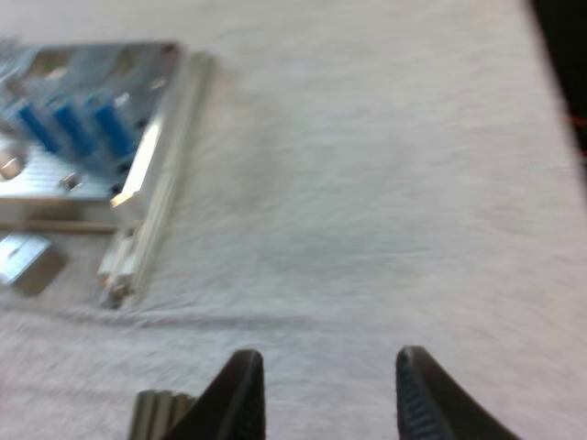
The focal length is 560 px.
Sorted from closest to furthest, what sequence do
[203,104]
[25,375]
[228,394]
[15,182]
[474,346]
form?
1. [228,394]
2. [474,346]
3. [25,375]
4. [15,182]
5. [203,104]

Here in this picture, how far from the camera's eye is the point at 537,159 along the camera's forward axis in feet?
1.447

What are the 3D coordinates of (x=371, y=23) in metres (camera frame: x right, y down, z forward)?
(0.072, -0.209, 0.569)

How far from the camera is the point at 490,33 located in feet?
1.756

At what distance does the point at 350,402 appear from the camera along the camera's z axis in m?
0.350

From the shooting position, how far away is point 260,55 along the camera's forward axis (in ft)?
1.851

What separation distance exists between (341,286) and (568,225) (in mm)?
168

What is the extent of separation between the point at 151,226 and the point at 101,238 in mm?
50

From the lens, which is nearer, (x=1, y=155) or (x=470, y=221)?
(x=470, y=221)

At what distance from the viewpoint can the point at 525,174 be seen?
0.435 m

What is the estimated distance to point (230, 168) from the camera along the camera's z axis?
0.481 m

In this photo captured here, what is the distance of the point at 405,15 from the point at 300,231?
27.9 cm

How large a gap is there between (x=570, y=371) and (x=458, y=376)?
67 millimetres

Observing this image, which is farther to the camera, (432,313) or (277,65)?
(277,65)

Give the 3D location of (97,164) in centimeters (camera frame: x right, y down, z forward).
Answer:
(-15.3, -4.9, 42.3)

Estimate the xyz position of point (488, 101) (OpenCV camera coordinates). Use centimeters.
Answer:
(16.2, -11.0, 48.4)

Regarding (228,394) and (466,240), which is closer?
(228,394)

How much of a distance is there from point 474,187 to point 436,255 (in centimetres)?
7.0

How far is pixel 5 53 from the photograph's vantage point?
52.5cm

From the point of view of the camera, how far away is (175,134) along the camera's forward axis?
0.479m

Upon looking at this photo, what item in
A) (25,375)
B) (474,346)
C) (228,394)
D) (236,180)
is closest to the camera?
(228,394)

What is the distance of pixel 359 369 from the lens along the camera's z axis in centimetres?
36.2

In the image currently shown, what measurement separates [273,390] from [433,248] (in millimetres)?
152
